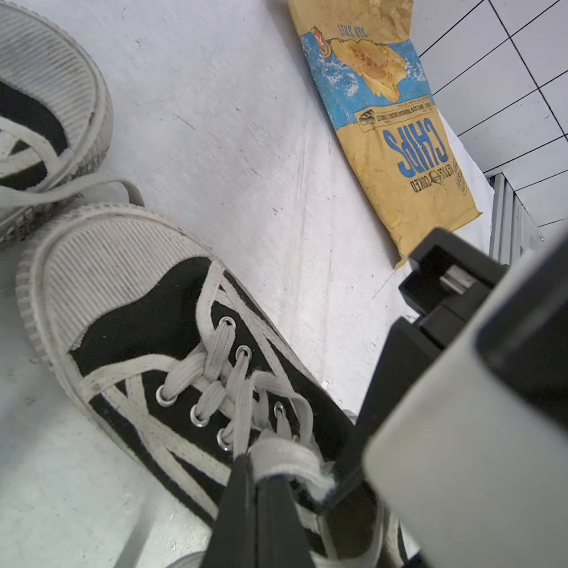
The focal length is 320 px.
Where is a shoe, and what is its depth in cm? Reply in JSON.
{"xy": [165, 353], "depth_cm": 13.5}
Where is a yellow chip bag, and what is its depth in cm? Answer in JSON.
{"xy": [361, 54], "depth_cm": 33.2}
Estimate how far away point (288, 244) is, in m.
0.238
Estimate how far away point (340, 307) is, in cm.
25.2
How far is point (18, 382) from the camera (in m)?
0.135
